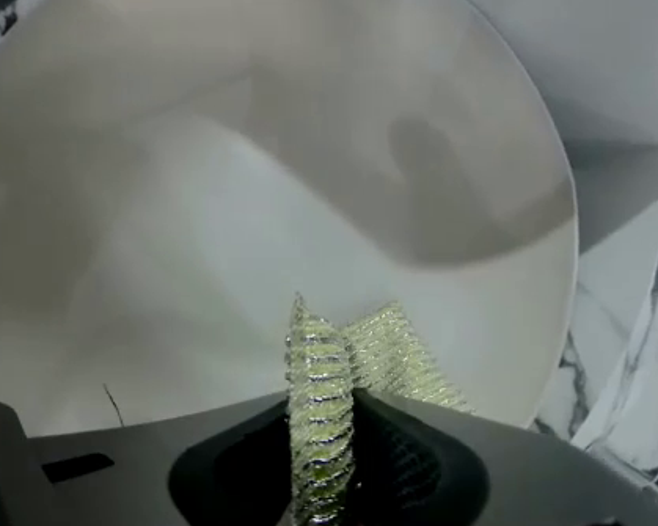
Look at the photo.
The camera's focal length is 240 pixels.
depth to the spot at pixel (x=412, y=85) (cm)	13.9
estimated depth of the spot at pixel (x=383, y=127) (cm)	14.7
the spot at pixel (x=511, y=176) distance from the spot at pixel (x=313, y=90) (cm)	16.3
